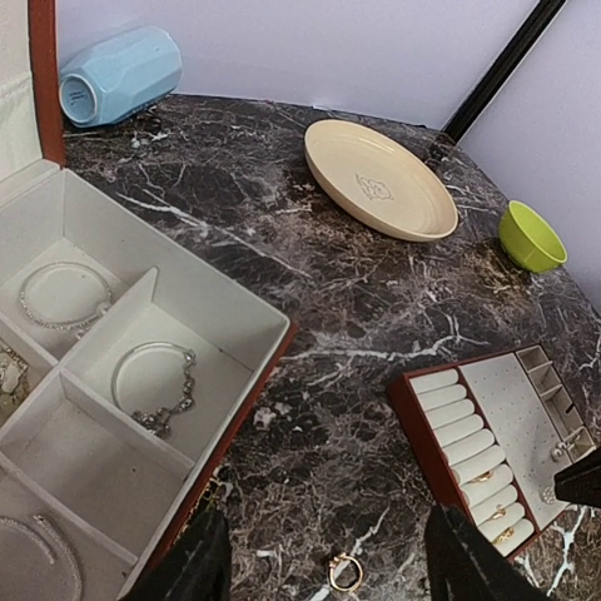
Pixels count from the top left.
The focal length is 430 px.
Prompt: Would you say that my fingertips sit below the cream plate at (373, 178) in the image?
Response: Yes.

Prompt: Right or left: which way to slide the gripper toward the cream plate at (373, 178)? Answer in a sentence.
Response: To line up with the cream plate at (373, 178), the gripper must shift right.

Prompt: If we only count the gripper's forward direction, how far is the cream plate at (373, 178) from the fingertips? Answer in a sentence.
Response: The approach-axis offset between the TCP and the cream plate at (373, 178) is 45 centimeters.

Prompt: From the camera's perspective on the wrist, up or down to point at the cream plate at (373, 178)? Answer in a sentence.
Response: In the wrist camera frame, the gripper points at the cream plate at (373, 178) by going up.

